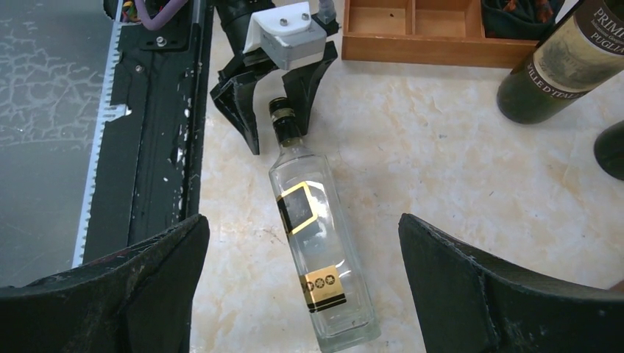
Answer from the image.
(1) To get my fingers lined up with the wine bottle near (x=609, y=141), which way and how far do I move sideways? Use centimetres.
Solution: 35.5 cm to the right
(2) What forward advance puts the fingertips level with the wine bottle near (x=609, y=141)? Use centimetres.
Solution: roughly 19.2 cm
